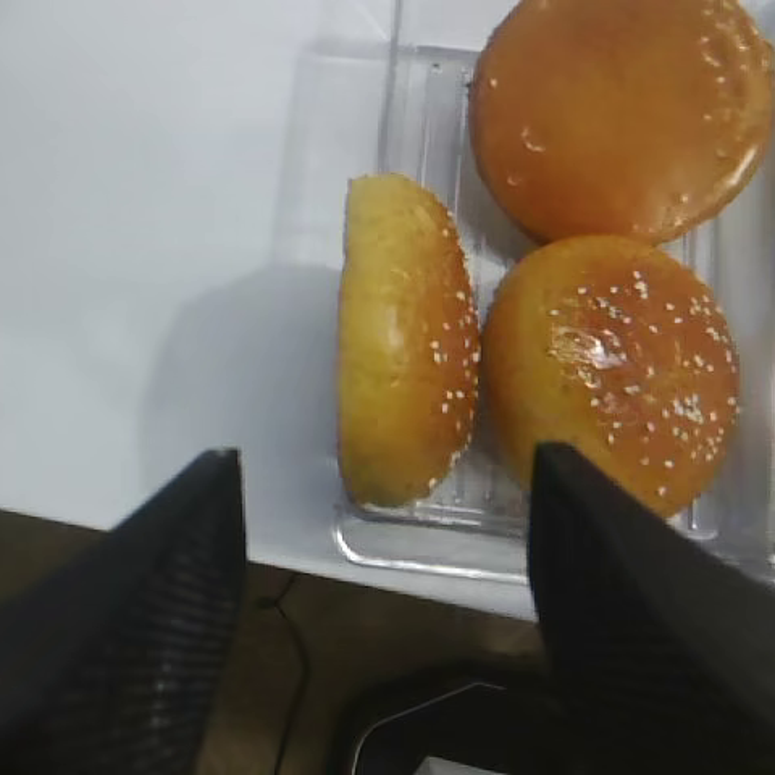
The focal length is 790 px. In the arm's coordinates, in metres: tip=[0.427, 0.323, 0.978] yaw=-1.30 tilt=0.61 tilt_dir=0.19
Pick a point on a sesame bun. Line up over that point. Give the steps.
Sesame bun: pixel (624, 112)
Where the gripper would land: (355, 538)
Offset right in the image ≈ 0.084 m
Offset up in the image ≈ 0.131 m
Image right, in the arm's axes = (cos(yaw), sin(yaw)) = (cos(-1.30), sin(-1.30)) = (0.267, -0.964)
Image up, in the arm's axes = (-sin(yaw), cos(yaw)) = (0.964, 0.267)
Move = offset right × image right + offset up × image up = 0.084 × (0.267, -0.964) + 0.131 × (0.964, 0.267) = (0.149, -0.046) m
Goal = tip + move = (0.427, 0.323) + (0.149, -0.046) = (0.576, 0.277) m
Length of the move = √(0.149² + (-0.046)²) = 0.156 m
Lined up before the move (within 0.02 m)? 0.156 ≥ 0.02, so no
